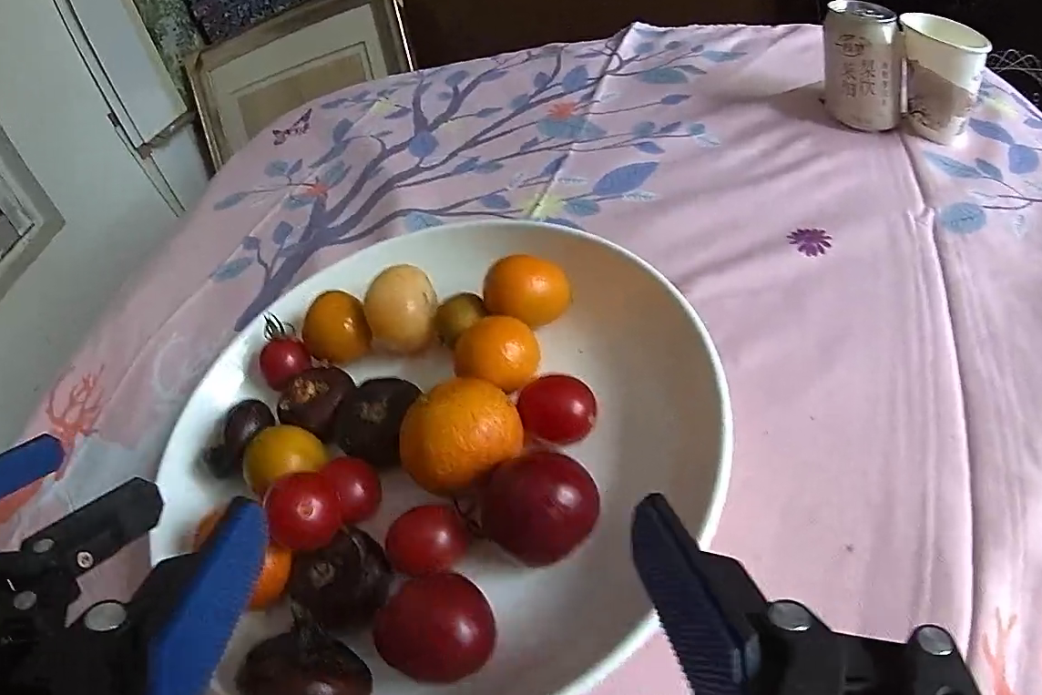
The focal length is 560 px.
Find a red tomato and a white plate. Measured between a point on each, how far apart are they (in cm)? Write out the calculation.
Red tomato: pixel (556, 406), depth ≈ 20.8 cm
White plate: pixel (571, 619), depth ≈ 16.7 cm
Gap in the image plane ≈ 6.8 cm
Depth gap = 20.8 - 16.7 = 4.1 cm
Total distance = sqrt(gap in the image plane^2 + depth gap^2) = sqrt(6.8^2 + 4.1^2) = 7.9 cm
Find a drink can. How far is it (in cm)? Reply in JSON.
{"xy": [859, 32], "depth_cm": 25.8}
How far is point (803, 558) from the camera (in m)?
0.163
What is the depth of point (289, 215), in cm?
46.5
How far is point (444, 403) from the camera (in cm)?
20.2
